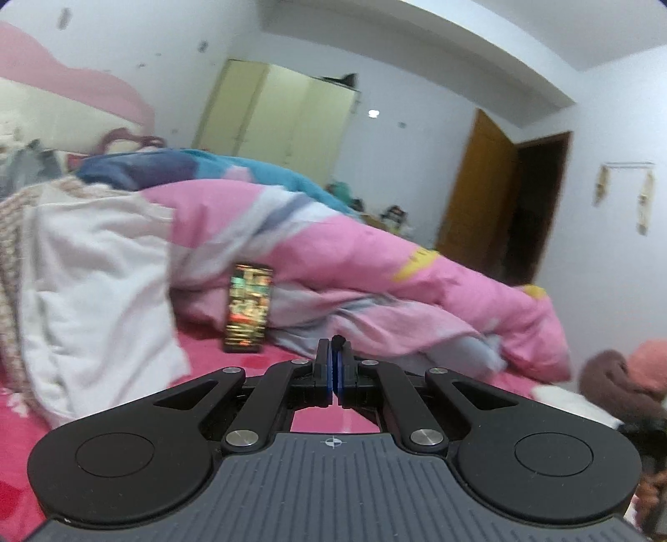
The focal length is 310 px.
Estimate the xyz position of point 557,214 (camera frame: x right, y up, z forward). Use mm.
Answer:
(1576, 418, 1763)

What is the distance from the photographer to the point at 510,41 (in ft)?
4.949

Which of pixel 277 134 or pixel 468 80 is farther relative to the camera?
pixel 468 80

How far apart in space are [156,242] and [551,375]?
1.049m

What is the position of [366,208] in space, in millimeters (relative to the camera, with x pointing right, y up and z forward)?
(268, 538, 2539)

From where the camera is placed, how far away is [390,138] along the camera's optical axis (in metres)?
2.445

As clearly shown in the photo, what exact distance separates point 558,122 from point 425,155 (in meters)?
1.245

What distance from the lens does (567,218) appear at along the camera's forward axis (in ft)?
5.441

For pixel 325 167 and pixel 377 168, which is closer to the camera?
pixel 325 167

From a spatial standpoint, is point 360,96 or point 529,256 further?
point 360,96

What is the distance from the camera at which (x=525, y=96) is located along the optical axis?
2323 mm

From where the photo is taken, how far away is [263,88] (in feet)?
6.108

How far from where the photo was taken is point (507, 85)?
2.295 meters

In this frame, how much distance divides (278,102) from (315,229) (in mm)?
1805

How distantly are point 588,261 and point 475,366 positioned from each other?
151.1 cm

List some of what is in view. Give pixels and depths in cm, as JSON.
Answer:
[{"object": "rumpled pink-and-grey quilt", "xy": [375, 259], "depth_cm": 59.9}, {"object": "open wooden door", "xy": [480, 179], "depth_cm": 226.2}, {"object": "lit smartphone", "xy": [248, 309], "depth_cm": 50.5}, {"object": "loose white cloth", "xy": [96, 284], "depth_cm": 27.9}, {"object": "pale green wardrobe", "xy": [284, 121], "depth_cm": 197.8}]

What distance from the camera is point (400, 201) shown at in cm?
253.7

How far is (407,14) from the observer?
160.3cm
